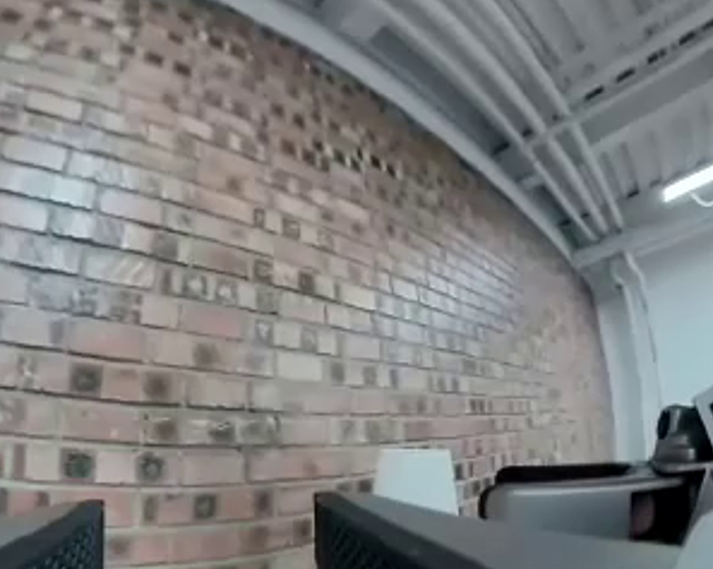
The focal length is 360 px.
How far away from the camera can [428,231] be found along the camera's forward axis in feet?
4.221

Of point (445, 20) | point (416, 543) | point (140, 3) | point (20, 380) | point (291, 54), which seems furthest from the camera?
point (445, 20)

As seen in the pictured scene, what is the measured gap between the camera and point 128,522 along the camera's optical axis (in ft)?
1.210

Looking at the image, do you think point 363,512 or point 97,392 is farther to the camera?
point 97,392

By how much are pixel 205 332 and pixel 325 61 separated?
1135 millimetres

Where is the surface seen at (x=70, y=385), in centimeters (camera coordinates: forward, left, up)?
(37.2, 37.6, -13.7)

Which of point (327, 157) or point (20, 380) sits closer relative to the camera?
point (20, 380)

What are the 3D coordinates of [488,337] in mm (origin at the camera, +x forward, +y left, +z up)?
(1386, -488, -184)

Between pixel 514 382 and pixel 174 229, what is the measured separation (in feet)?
4.584

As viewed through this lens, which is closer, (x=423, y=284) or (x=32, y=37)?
(x=32, y=37)

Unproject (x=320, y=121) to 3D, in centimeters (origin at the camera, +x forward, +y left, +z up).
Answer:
(105.6, 8.4, 48.3)

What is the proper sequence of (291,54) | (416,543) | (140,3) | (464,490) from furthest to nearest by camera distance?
(291,54)
(464,490)
(140,3)
(416,543)

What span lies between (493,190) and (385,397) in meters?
1.602

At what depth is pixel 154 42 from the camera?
70.5cm

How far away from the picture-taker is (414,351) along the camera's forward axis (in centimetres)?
99.3

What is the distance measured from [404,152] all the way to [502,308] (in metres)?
0.743

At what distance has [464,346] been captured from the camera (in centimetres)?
121.6

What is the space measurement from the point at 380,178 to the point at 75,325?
98.3 centimetres

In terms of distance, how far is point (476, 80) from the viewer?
1.726 metres

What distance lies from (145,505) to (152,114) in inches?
28.75

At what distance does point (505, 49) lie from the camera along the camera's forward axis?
1979 mm

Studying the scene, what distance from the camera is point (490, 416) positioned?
1.240 meters

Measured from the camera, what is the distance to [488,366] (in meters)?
1.320
